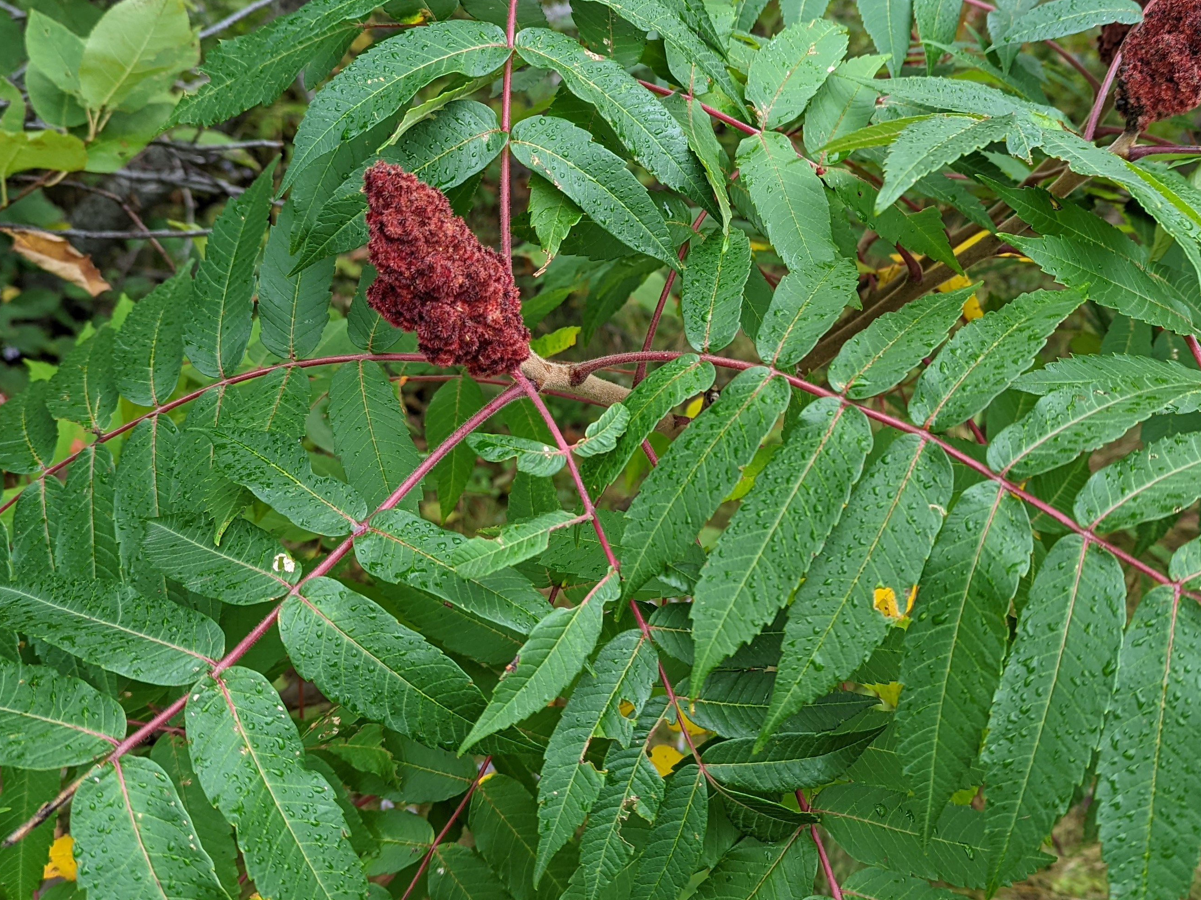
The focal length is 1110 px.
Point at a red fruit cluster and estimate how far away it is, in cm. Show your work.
Position in the image: (440, 277)
Edges: (369, 169), (506, 372)
Size in the image = √((506 - 369)² + (372 - 169)²) = 245 px
Physical size ≈ 7.6 cm
Depth = focal length × physical size / size in the image = 1110 × 7.6 / 245 = 34.4 cm
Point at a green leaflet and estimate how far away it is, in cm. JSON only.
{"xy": [1160, 765], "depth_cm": 27.8}
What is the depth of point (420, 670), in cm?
31.8
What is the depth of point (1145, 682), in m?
0.286
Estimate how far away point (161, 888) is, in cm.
28.6
